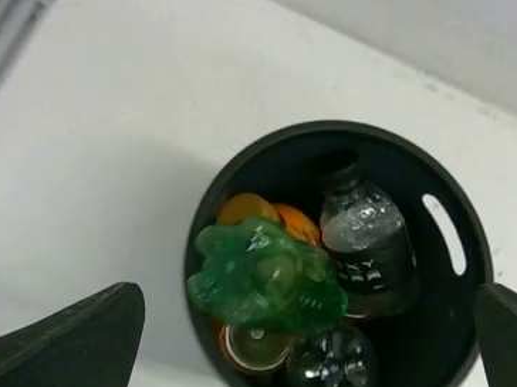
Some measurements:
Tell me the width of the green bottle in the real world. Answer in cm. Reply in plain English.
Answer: To grasp the green bottle, the gripper must open about 5.7 cm.
